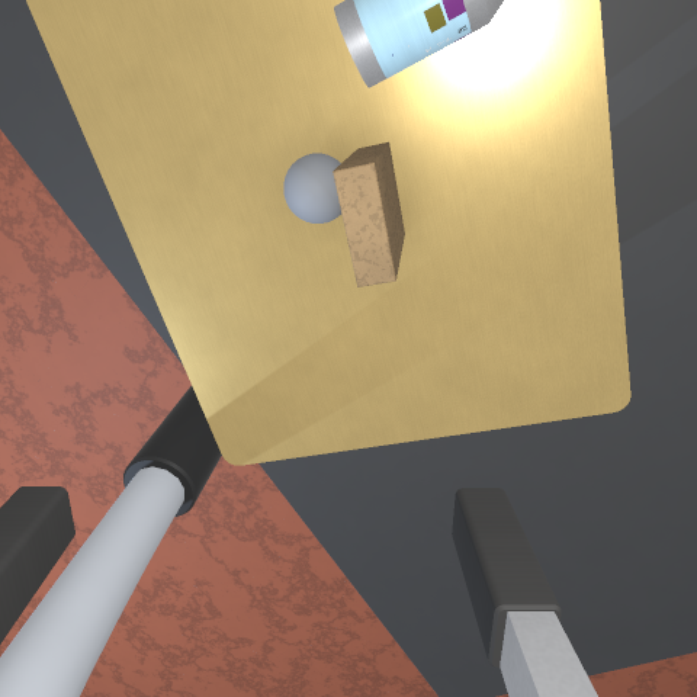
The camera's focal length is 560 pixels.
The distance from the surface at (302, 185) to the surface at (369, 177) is 10 cm.
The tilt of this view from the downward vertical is 27 degrees.
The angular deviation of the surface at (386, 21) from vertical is 87 degrees.
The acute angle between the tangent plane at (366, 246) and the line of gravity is 90 degrees.
